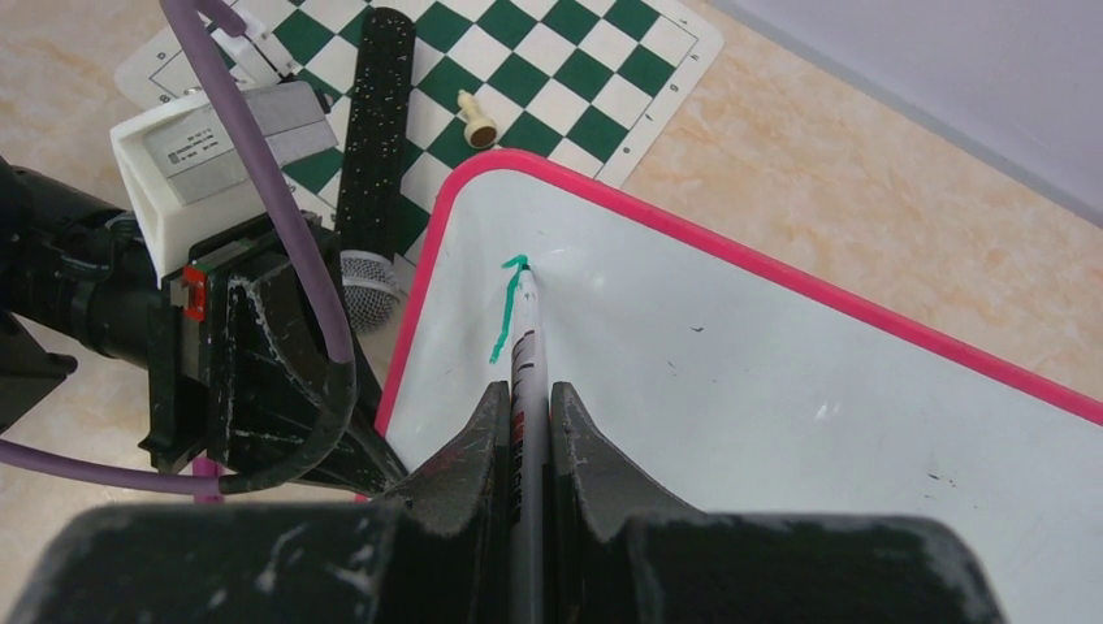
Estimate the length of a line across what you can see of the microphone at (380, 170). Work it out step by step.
Actual size ≈ 3.8 cm
Edge pixels: (343, 169), (402, 172)
Size in pixels = √((402 − 343)² + (172 − 169)²) = 59 px
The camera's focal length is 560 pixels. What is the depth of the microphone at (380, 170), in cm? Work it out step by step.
Distance from the camera = focal length × actual size / size in pixels = 560 × 3.8 / 59 = 36.1 cm
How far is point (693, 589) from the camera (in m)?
0.031
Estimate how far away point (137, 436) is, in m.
0.336
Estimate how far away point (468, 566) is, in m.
0.046
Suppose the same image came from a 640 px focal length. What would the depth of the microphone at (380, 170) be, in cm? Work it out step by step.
Distance from the camera = focal length × actual size / size in pixels = 640 × 3.8 / 59 = 41.2 cm
